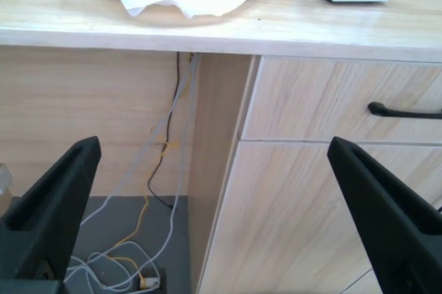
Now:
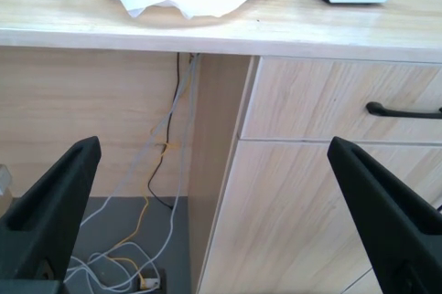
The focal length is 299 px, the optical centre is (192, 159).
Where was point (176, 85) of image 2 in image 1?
[176, 84]
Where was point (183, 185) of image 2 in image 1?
[183, 185]
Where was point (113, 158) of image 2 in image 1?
[114, 157]
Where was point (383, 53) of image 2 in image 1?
[386, 53]
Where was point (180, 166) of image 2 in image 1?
[180, 165]
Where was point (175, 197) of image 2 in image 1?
[175, 196]
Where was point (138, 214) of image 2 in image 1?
[138, 213]
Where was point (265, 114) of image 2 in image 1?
[266, 114]
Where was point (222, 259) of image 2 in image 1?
[222, 259]
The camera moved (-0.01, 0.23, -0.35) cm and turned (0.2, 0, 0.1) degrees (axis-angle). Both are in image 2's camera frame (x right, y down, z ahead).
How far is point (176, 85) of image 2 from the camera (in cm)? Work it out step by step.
In image 1: (176, 84)
Lens distortion: small
Corrected for the turn = (176, 84) rotated by (-0.2, 0, -0.1) degrees = (176, 85)
Disparity in x = 176 - 176 = 0 px, too small to triangulate
Depth by eye ~ 90.8 cm
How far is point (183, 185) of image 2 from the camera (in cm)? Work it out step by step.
In image 1: (183, 185)
Lens distortion: small
Corrected for the turn = (183, 185) rotated by (-0.2, 0, -0.1) degrees = (183, 186)
Disparity in y = 186 - 185 = 1 px, too small to triangulate
Depth by eye ~ 127.1 cm
